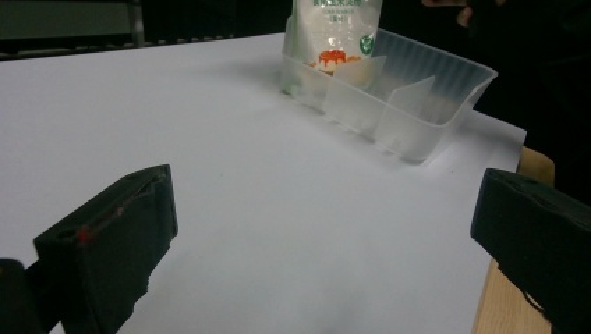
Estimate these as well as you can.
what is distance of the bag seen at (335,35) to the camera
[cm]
Close to 38.9 centimetres.
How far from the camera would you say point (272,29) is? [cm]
Its depth is about 130.9 centimetres.
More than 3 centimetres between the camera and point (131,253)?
Yes
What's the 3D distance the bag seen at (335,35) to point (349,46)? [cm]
2.5 centimetres
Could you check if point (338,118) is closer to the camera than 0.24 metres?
No
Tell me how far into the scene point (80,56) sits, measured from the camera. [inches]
Point (80,56) sits about 15.0 inches away.
